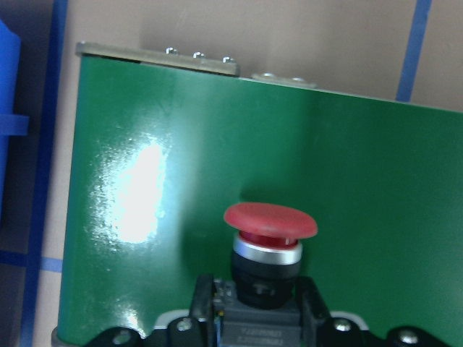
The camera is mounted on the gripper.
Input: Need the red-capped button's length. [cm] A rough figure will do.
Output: 4 cm.
